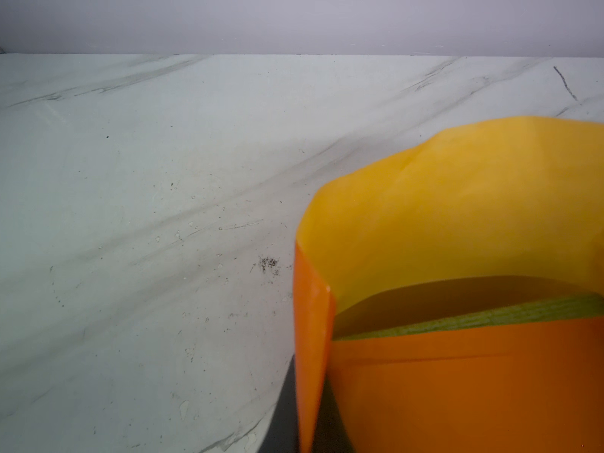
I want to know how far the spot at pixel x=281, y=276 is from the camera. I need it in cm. approximately 24.1 cm
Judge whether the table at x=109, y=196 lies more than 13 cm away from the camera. yes
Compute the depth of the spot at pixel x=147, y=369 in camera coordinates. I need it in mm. approximately 210 mm
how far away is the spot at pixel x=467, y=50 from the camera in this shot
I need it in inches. approximately 15.5 in
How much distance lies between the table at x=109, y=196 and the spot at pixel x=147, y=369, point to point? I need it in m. approximately 0.175 m
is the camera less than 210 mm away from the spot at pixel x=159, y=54 no
